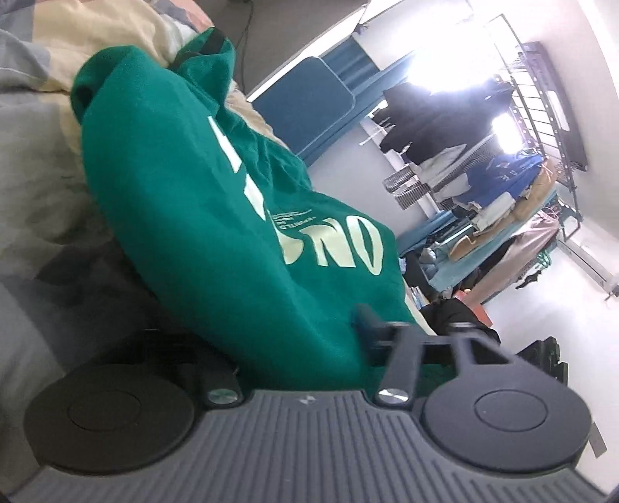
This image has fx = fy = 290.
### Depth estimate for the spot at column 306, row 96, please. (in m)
That's 1.378 m.

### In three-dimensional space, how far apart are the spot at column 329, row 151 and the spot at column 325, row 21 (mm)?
Best guess: 1304 mm.

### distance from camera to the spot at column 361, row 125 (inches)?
Around 90.6 in.

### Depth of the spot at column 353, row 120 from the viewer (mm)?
About 2211 mm from the camera.

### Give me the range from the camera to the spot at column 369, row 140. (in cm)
235.7 cm, roughly.

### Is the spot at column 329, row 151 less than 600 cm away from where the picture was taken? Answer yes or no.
Yes.

